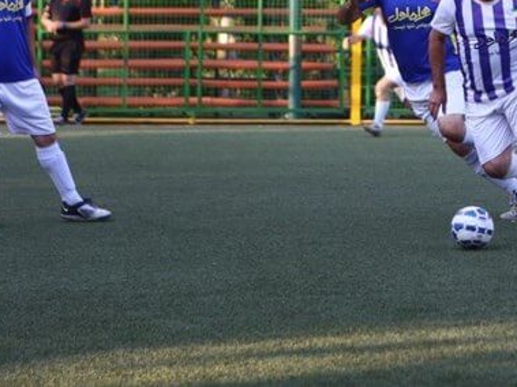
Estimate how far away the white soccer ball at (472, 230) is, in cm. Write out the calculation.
Edge pixels: (449, 227), (494, 227)
Real span: about 25.6 cm
Apparent span = 494 - 449 = 45 px
Focal length: about 1720 px
Depth = focal length * real span / apparent span = 1720 * 25.6 / 45 = 978.5 cm
